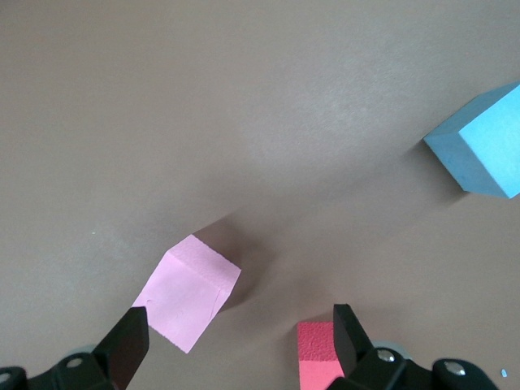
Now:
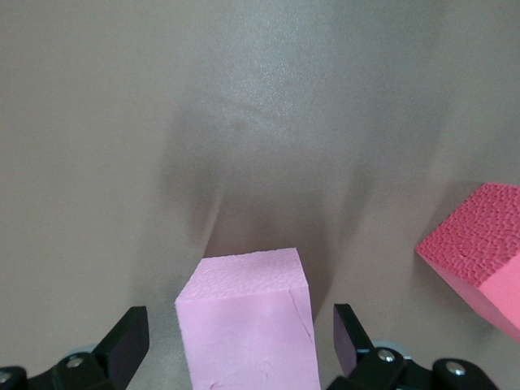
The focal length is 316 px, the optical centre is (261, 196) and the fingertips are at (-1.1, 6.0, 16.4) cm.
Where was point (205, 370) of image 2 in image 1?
[152, 291]
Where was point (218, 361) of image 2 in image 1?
[162, 292]
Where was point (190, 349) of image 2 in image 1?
[154, 276]
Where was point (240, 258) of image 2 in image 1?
[209, 251]
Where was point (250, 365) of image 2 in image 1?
[174, 306]
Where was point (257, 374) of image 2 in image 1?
[173, 312]
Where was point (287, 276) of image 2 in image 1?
[224, 282]
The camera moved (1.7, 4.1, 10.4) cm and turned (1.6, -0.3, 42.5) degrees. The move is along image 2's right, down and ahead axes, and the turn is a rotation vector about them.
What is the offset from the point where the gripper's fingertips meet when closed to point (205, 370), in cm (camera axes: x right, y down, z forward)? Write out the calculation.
Same point in image 1: (152, 291)
Lens distortion: small
Without the rotation = (152, 291) rotated by (-1.6, 0.3, -42.5) degrees = (249, 349)
Shift in x = 249 − 205 = 44 px
Pixels from centre = 249 − 261 = -12 px
Depth = (focal length × move right − pixels from centre × move ahead) / shift = (316 × 1.7 − (-12) × 10.4) / 44 = (537.2 − (-124.8)) / 44 = 662 / 44 = 15.0 cm
Right of the camera = (x − centre x) × depth / focal length = (205 − 261) × 15.0 / 316 = -2.7 cm
Down from the camera = (y − centre y) × depth / focal length = (370 − 196) × 15.0 / 316 = 8.3 cm
Offset = (right, down, depth) − fingertips = (-2.7, 8.3, 15.0) − (-1.1, 6.0, 16.4) = (-1.6, 2.3, -1.4) cm
Would closing now pinch that exact spot? no
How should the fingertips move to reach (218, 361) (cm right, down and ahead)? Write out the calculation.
Same point in image 1: (162, 292)
Lens distortion: small
Without the rotation = (162, 292) rotated by (-1.6, 0.3, -42.5) degrees = (257, 343)
Shift in x = 257 − 218 = 39 px
Pixels from centre = 257 − 261 = -4 px
Depth = (focal length × move right − pixels from centre × move ahead) / shift = (316 × 1.7 − (-4) × 10.4) / 39 = (537.2 − (-41.6)) / 39 = 578.8 / 39 = 14.8 cm
Right of the camera = (x − centre x) × depth / focal length = (218 − 261) × 14.8 / 316 = -2.0 cm
Down from the camera = (y − centre y) × depth / focal length = (361 − 196) × 14.8 / 316 = 7.7 cm
Offset = (right, down, depth) − fingertips = (-2.0, 7.7, 14.8) − (-1.1, 6.0, 16.4) = (-0.9, 1.7, -1.6) cm
Would closing now pinch that exact spot? maybe
